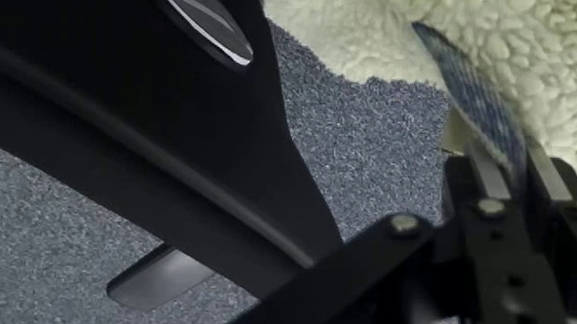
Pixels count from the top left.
Depth reading at the spot at <26, 248>?
The camera is 196.1 centimeters from the spot at <26, 248>.
How far from the camera would you say the spot at <175, 123> is?
39.3 centimeters.
How far is the spot at <106, 60> from me, looking through this camera?
Depth: 38.3 centimeters.
is the spot at <13, 204> more distant from the lens than the spot at <272, 178>
Yes or no?
Yes.
